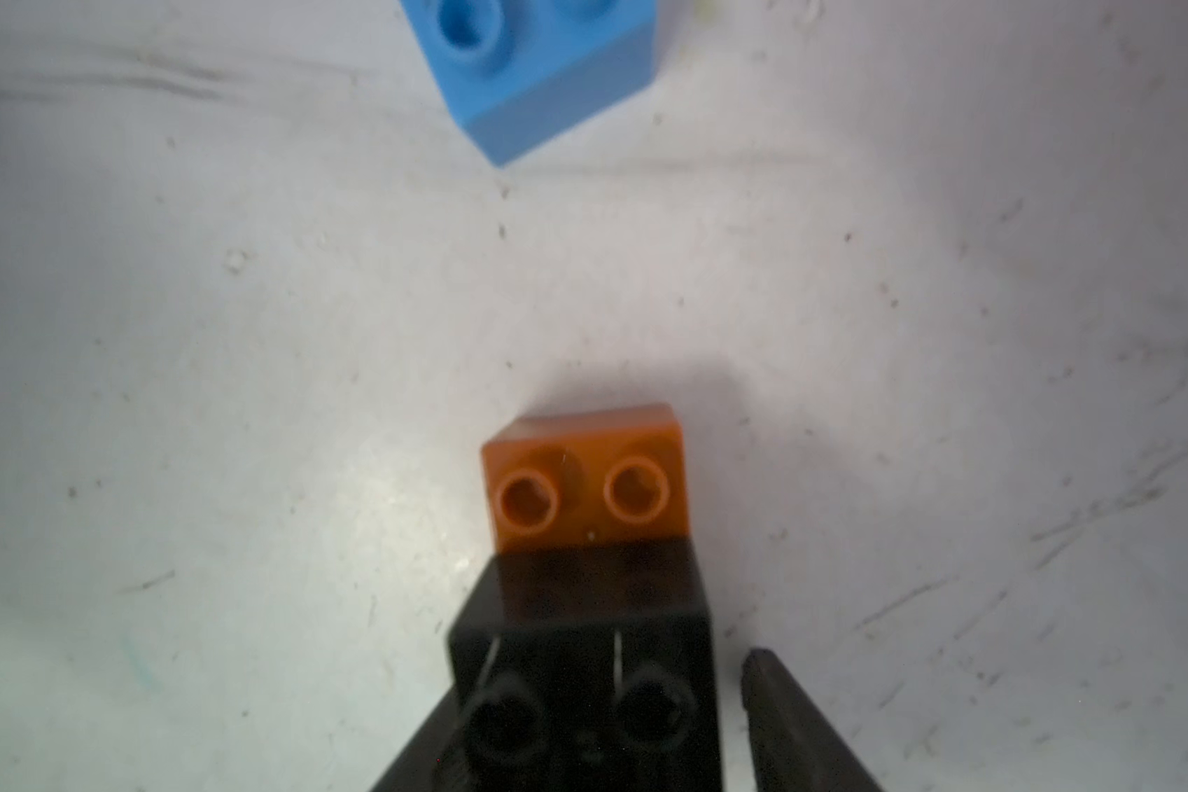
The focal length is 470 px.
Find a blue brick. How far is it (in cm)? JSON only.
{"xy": [531, 62], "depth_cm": 6.4}
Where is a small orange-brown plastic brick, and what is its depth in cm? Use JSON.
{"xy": [582, 477], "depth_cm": 7.1}
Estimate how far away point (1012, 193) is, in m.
0.084
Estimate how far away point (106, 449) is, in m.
0.096
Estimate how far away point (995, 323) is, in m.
0.087
